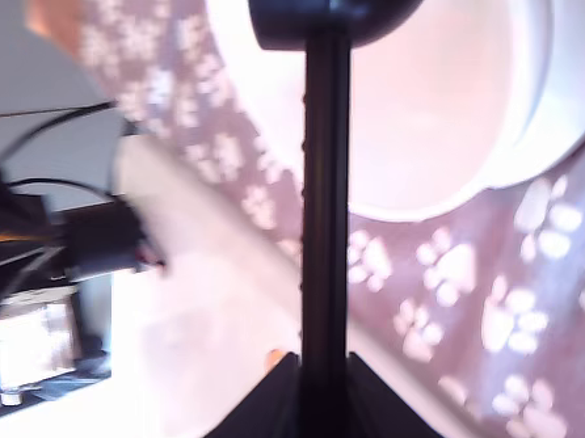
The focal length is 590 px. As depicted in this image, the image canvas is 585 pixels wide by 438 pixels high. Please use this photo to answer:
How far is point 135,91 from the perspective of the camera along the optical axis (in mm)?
510

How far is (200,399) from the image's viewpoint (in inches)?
19.39

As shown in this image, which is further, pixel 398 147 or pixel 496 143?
pixel 398 147

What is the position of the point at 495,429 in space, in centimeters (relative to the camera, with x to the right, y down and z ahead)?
(9.0, 9.4, 25.8)

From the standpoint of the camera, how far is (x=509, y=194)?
0.231m

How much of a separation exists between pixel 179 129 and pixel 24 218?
0.196 m

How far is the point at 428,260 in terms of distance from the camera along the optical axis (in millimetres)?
272

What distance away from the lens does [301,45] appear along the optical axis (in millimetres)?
123

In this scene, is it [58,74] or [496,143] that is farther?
[58,74]

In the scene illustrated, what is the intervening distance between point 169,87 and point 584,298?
0.338m

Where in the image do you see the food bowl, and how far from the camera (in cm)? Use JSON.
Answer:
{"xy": [434, 87], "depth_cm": 19.3}

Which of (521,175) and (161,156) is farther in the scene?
(161,156)

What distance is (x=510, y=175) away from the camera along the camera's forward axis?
0.219 metres

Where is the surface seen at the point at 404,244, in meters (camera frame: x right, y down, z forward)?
(0.054, 0.012, 0.283)

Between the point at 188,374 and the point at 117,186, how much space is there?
0.608ft

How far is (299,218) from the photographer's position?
35.3 cm

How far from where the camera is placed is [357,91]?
0.771 ft

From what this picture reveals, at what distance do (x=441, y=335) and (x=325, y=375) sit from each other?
0.179m
